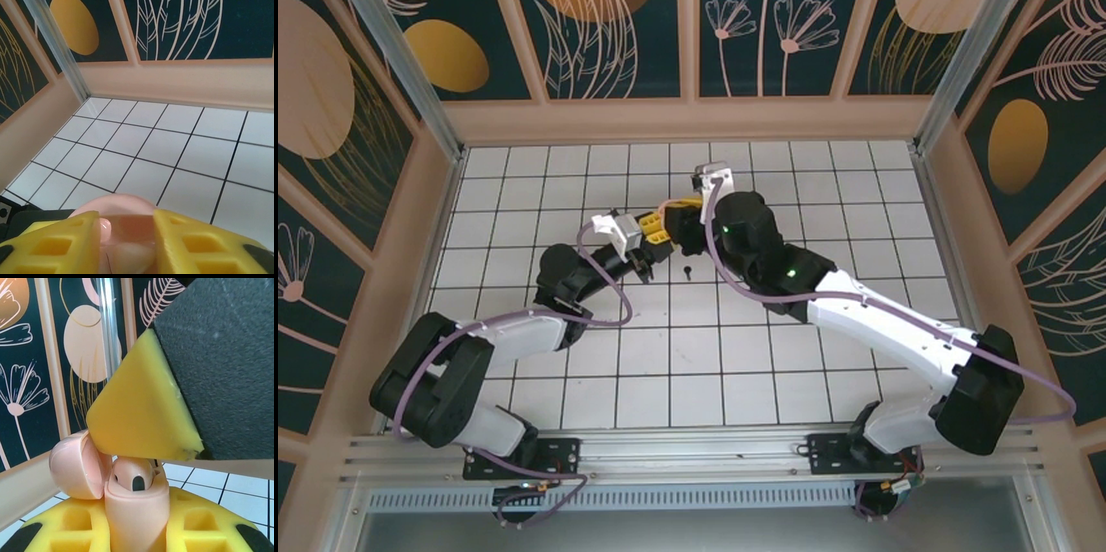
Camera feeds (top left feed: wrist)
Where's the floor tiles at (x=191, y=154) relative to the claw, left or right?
Right.
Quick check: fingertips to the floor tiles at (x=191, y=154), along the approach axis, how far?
35.4 centimetres.
